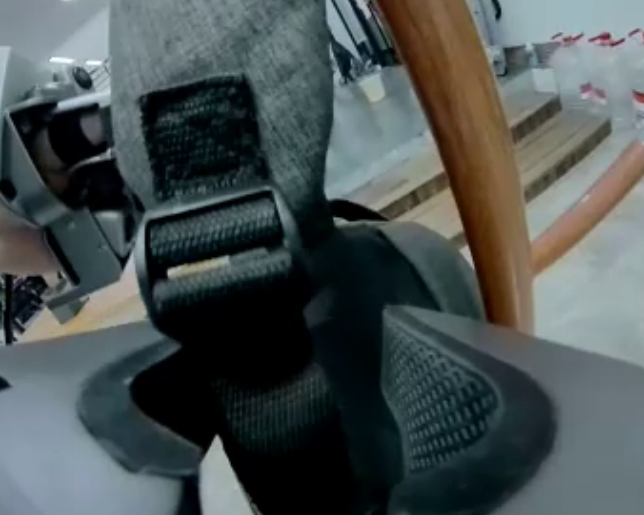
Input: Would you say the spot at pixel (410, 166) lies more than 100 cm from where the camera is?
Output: yes
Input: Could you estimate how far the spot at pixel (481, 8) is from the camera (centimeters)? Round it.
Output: 142
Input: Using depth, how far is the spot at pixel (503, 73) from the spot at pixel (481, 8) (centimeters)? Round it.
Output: 52
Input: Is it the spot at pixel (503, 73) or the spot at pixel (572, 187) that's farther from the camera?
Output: spot at pixel (503, 73)
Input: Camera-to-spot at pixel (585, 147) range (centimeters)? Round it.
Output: 108
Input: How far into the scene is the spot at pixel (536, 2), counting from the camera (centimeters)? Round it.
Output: 108
